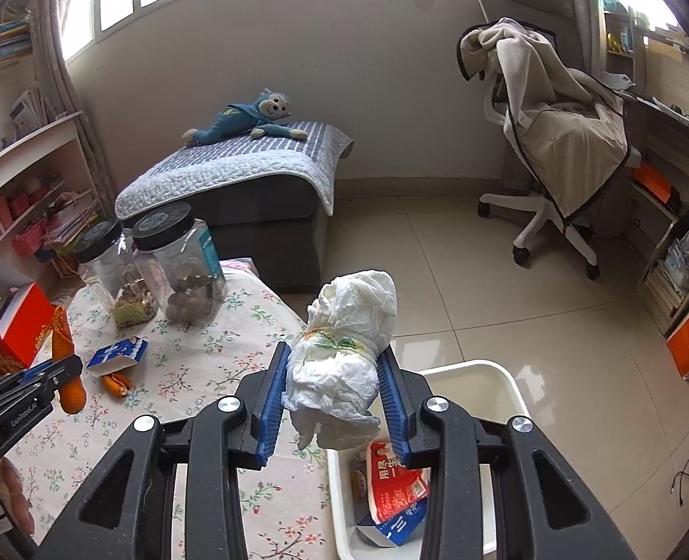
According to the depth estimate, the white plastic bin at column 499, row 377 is 29.8 cm from the camera.
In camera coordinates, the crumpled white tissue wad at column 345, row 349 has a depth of 9.8 cm.
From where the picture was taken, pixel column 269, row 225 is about 63.5 cm away.
